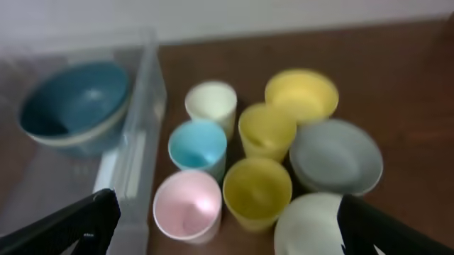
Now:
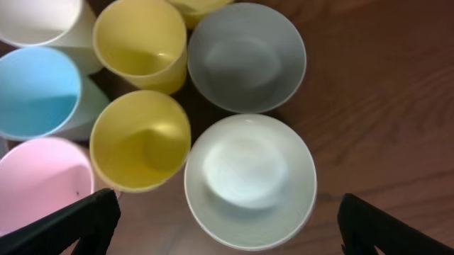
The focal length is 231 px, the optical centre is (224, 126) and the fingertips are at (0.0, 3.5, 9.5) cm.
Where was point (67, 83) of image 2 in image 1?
[218, 145]
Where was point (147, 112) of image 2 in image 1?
[268, 170]
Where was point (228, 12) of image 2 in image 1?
[325, 127]
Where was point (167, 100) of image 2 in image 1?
[280, 166]
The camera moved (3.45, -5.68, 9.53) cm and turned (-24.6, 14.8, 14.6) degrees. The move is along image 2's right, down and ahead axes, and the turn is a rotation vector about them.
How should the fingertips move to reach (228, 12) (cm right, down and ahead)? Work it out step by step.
Same point in image 1: (325, 127)
Lens distortion: small
With the camera's turn undone = (325, 127) rotated by (24.6, -14.8, -14.6) degrees = (251, 6)
Shift in x = 251 - 228 = 23 px
Pixels from centre = 251 - 224 = 27 px
Depth = (focal length * move right - pixels from centre * move ahead) / shift = (231 * 3.45 - 27 * 9.53) / 23 = (796.95 - 257.31) / 23 = 539.64 / 23 = 23.5 cm
Right of the camera = (x - centre x) * depth / focal length = (228 - 224) * 23.5 / 231 = 0.4 cm
Down from the camera = (y - centre y) * depth / focal length = (12 - 126) * 23.5 / 231 = -11.6 cm
Offset = (right, down, depth) - fingertips = (0.4, -11.6, 23.5) - (0.0, 3.5, 9.5) = (0.4, -15.1, 14.0) cm
Would closing now pinch that exact spot? no
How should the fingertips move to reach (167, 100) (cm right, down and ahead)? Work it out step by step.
Same point in image 1: (280, 166)
Lens distortion: small
With the camera's turn undone = (280, 166) rotated by (24.6, -14.8, -14.6) degrees = (215, 58)
Shift in x = 215 - 167 = 48 px
Pixels from centre = 215 - 224 = -9 px
Depth = (focal length * move right - pixels from centre * move ahead) / shift = (231 * 3.45 - (-9) * 9.53) / 48 = (796.95 - (-85.77)) / 48 = 882.72 / 48 = 18.4 cm
Right of the camera = (x - centre x) * depth / focal length = (167 - 224) * 18.4 / 231 = -4.5 cm
Down from the camera = (y - centre y) * depth / focal length = (100 - 126) * 18.4 / 231 = -2.1 cm
Offset = (right, down, depth) - fingertips = (-4.5, -2.1, 18.4) - (0.0, 3.5, 9.5) = (-4.5, -5.6, 8.9) cm
Would closing now pinch that exact spot? no
